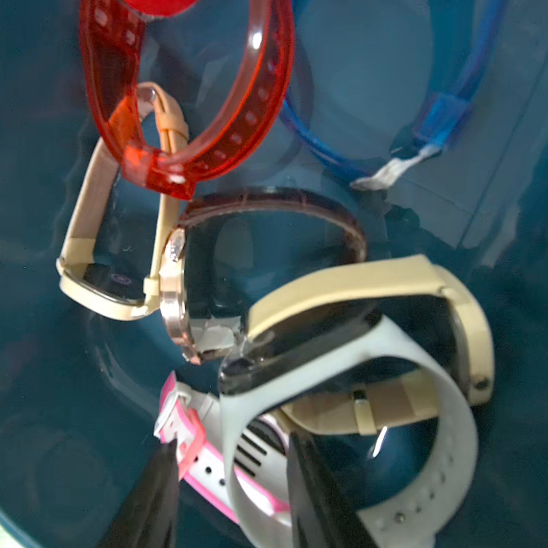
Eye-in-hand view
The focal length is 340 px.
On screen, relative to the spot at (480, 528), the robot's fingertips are higher.
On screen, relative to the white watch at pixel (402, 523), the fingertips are higher.
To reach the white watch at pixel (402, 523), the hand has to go right.
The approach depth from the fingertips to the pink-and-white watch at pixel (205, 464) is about 0.010 m.
